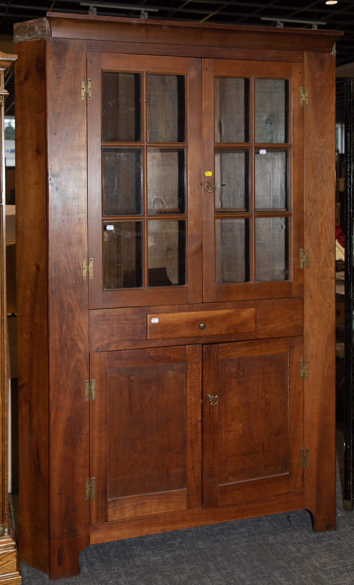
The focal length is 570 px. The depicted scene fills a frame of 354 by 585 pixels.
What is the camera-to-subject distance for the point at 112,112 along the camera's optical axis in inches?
92.5

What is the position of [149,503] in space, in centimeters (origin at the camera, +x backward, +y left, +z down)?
(-247, 12, 91)

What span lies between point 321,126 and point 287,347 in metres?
1.01

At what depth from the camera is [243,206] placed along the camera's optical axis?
2555mm

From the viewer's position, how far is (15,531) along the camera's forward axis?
2.66 meters

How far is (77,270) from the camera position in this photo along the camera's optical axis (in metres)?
2.31

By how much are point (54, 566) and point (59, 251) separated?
4.22 feet

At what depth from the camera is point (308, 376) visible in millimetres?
2646

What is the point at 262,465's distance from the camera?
2.62m

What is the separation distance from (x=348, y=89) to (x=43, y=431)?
7.15 ft

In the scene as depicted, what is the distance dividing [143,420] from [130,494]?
1.06 ft

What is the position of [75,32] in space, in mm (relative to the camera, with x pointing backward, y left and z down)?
(-2225, 398, -1012)

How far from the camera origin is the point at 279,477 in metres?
2.63

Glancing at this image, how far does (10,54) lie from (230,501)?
205 centimetres

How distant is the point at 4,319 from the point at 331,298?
4.83 feet

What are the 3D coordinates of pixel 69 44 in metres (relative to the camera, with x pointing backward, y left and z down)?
(-2.23, 0.42, -0.97)

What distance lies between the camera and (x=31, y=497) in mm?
2428

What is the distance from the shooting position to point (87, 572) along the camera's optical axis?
239 cm
